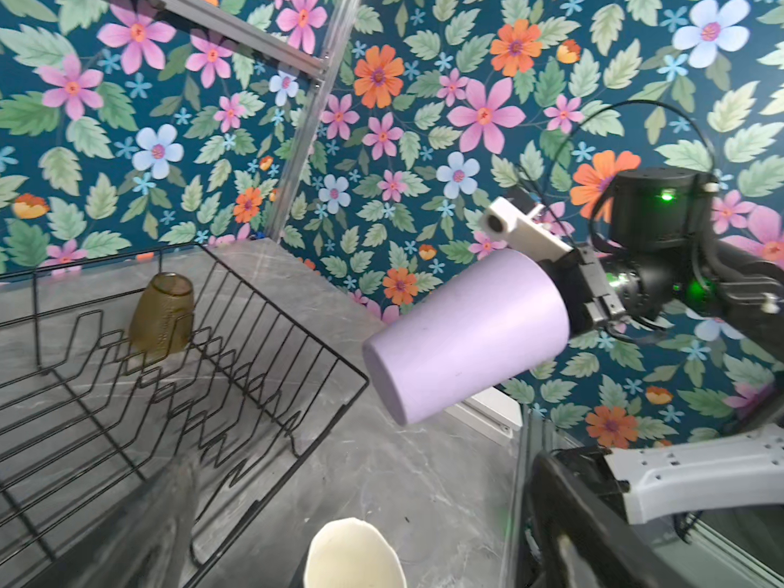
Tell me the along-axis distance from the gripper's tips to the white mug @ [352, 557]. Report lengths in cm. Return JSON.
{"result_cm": 10.7}

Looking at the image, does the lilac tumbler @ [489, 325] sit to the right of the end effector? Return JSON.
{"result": true}

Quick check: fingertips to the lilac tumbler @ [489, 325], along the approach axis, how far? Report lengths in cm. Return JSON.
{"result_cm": 13.1}

